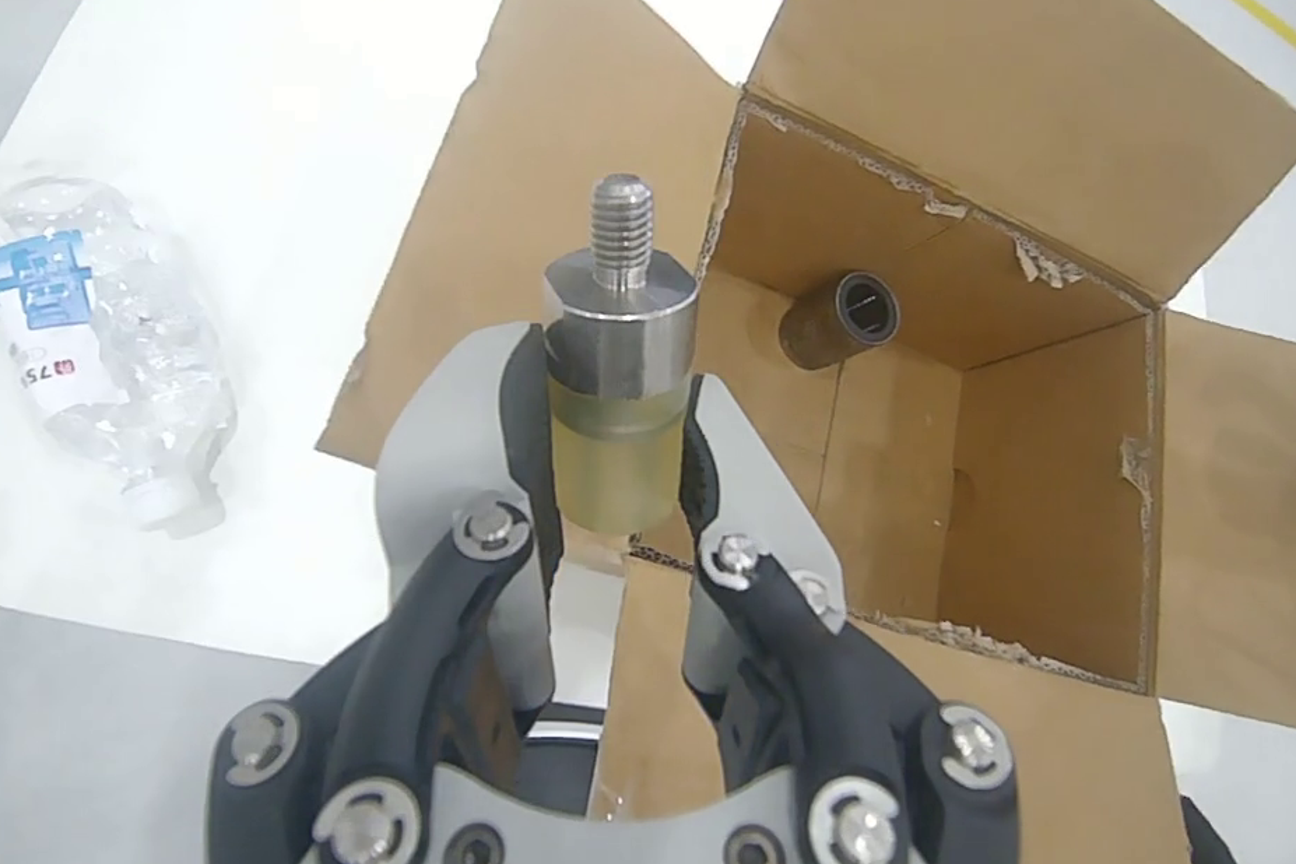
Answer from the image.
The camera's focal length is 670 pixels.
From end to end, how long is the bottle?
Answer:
I'd say 19.3 cm.
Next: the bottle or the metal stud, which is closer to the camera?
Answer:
The metal stud is closer.
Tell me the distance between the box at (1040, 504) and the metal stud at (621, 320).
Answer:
Around 42.6 cm.
